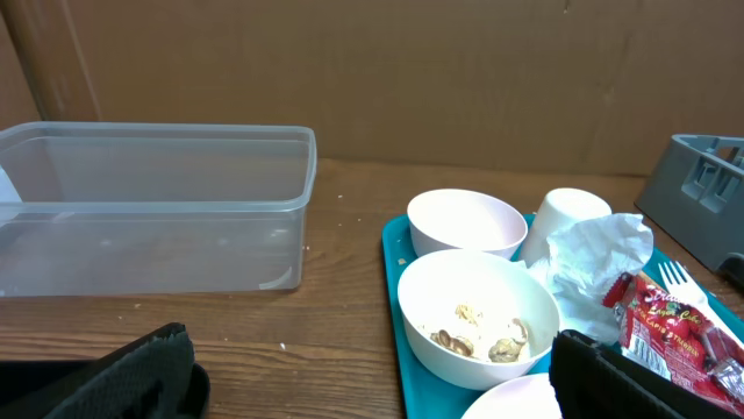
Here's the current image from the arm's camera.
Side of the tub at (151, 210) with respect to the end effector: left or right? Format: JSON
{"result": "left"}
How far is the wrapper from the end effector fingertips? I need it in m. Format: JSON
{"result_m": 0.275}
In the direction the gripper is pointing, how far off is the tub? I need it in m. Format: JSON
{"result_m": 0.178}
